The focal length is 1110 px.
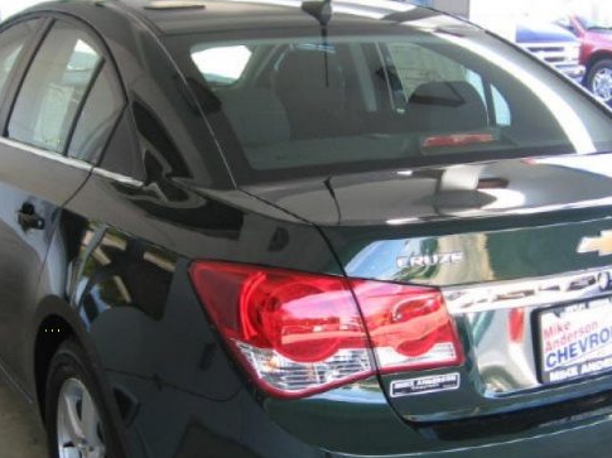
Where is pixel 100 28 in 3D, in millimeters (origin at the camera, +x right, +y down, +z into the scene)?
(-597, -582, 3226)

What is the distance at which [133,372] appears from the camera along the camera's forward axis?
2.53 m

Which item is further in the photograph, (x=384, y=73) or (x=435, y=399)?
(x=384, y=73)

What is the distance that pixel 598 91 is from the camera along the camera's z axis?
43.5 feet

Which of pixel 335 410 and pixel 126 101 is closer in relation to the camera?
pixel 335 410

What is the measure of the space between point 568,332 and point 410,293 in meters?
0.40

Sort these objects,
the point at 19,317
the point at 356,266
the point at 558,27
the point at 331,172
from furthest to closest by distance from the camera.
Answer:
the point at 558,27 → the point at 19,317 → the point at 331,172 → the point at 356,266

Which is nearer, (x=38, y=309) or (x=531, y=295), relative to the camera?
(x=531, y=295)

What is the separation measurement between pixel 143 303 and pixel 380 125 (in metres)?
0.86

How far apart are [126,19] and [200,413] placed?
1.33 metres

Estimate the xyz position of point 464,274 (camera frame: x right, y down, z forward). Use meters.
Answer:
(0.33, 0.09, 2.28)

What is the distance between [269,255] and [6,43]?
2.14 m

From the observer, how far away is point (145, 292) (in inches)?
99.2

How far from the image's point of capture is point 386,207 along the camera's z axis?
239 centimetres

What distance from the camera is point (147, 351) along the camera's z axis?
2482 millimetres

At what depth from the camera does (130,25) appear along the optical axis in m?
3.13

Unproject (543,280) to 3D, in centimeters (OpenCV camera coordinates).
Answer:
(50, 11, 234)

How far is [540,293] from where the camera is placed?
2333mm

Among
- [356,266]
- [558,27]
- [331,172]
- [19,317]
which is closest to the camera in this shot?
[356,266]

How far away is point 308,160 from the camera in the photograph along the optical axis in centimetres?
274

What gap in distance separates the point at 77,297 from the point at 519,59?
1.59m

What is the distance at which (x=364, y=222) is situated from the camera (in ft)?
7.54

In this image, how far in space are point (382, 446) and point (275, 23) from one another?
1459 millimetres
